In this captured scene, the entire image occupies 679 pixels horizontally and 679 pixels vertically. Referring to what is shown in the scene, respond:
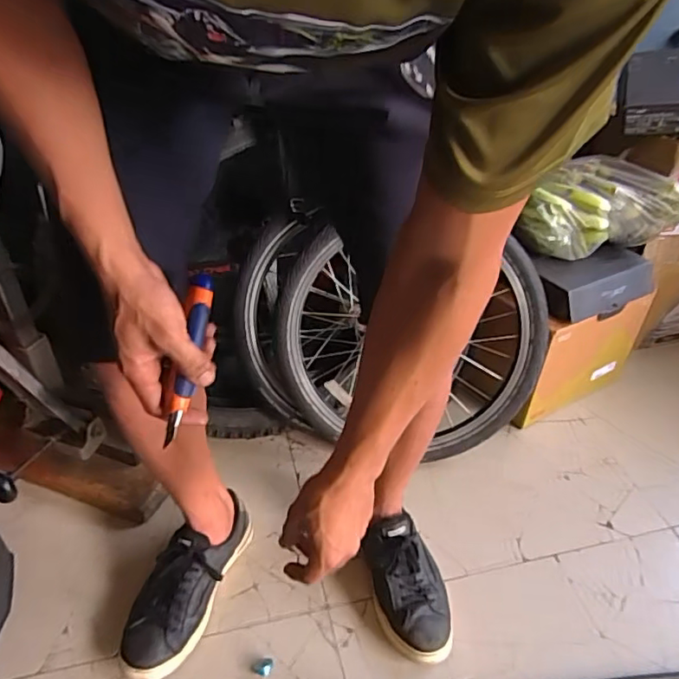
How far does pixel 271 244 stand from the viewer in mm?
1007

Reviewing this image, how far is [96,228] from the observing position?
0.45 meters

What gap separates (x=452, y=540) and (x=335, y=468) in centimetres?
49.5

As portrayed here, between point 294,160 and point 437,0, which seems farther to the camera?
point 294,160

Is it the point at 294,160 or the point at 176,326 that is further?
the point at 294,160

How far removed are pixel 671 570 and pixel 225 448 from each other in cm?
78.0

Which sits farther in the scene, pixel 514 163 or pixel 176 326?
pixel 176 326

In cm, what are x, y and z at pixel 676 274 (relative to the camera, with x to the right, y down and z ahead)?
(72.0, -14.0, 119.7)

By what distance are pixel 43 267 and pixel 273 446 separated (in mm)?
523

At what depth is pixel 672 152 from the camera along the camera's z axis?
3.407 feet

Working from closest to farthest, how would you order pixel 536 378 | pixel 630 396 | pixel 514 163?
1. pixel 514 163
2. pixel 536 378
3. pixel 630 396

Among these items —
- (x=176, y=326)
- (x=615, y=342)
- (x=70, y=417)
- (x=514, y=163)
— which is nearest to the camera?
(x=514, y=163)

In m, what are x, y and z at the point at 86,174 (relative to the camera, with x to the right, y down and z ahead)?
(-0.203, -0.132, 0.448)

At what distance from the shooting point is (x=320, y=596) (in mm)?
841

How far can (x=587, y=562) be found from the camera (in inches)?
35.53

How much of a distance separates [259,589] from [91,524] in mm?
307

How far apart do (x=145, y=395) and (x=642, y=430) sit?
1401 mm

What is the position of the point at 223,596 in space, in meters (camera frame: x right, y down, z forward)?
(-0.174, 0.383, 0.837)

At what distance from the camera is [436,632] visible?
76.2 centimetres

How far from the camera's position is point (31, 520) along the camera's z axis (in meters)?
0.94

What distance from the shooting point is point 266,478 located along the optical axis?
3.441 ft

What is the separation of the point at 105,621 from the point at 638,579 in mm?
809

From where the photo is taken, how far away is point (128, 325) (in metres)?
0.46
